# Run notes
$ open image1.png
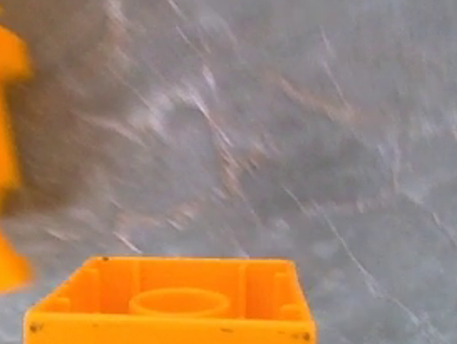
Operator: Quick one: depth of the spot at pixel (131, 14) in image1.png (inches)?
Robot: 6.6
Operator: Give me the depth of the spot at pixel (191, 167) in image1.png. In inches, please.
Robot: 6.5
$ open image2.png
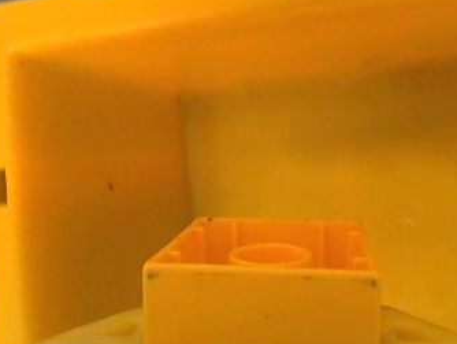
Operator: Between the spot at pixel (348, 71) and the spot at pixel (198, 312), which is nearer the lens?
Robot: spot at pixel (198, 312)
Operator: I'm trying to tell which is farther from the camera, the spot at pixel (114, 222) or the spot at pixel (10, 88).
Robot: spot at pixel (114, 222)
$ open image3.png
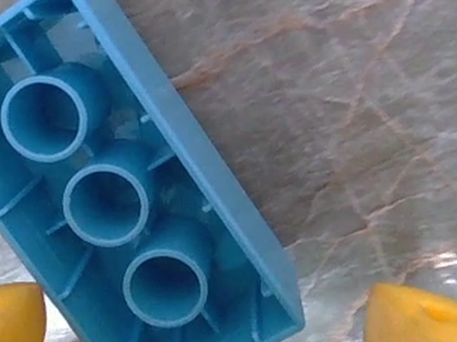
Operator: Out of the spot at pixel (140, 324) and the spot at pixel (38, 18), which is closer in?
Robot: spot at pixel (38, 18)
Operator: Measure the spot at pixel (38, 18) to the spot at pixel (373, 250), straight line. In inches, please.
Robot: 2.9
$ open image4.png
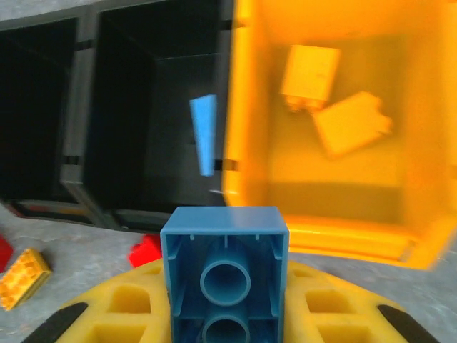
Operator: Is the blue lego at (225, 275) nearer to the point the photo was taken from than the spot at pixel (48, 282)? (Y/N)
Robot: Y
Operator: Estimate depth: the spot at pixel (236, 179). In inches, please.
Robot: 6.4
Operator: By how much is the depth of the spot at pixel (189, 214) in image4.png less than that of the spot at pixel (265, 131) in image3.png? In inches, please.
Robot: 1.1
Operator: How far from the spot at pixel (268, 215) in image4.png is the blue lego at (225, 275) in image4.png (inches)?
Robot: 0.8
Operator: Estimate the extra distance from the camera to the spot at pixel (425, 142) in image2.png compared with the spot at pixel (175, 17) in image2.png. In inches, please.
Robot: 2.2
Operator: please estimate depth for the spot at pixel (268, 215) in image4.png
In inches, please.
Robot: 3.1
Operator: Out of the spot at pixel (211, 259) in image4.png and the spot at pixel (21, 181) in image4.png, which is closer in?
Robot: spot at pixel (211, 259) in image4.png
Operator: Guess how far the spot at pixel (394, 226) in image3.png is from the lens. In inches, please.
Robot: 4.5
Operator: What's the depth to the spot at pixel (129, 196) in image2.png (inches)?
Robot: 5.4
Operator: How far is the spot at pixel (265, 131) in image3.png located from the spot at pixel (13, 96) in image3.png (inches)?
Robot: 1.8
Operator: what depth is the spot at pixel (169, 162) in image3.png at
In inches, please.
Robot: 3.9
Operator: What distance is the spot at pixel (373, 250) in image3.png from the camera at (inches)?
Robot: 4.5
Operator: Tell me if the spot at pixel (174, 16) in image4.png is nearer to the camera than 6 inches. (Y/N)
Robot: N
